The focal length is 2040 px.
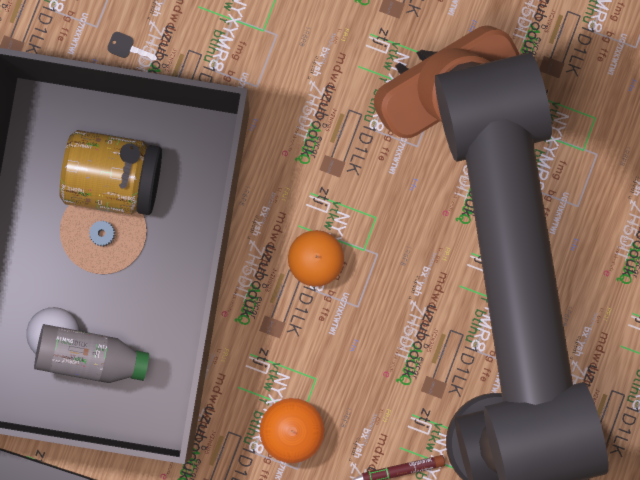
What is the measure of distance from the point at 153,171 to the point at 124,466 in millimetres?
322

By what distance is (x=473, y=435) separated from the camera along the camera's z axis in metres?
2.06

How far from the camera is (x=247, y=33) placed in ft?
7.30

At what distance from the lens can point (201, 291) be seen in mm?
2203

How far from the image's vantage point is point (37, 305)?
2198 mm

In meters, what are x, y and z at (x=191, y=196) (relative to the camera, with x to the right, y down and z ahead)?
(-0.139, -0.047, 2.210)

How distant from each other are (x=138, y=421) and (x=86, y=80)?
36.9 centimetres

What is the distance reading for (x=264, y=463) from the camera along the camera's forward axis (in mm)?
2194

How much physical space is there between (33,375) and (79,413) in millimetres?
64

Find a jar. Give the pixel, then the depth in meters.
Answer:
(104, 172), 2.127 meters

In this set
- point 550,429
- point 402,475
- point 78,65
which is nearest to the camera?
point 550,429

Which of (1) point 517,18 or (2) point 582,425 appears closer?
(2) point 582,425

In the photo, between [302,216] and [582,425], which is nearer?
[582,425]

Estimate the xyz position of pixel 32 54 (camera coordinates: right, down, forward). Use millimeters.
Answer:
(-288, -186, 2049)

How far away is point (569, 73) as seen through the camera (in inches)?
87.83

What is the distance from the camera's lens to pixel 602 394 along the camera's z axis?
220.7 cm

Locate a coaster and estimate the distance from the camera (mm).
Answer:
[108,254], 2200 mm

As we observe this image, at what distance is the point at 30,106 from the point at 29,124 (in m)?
0.02

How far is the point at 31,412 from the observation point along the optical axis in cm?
219.0
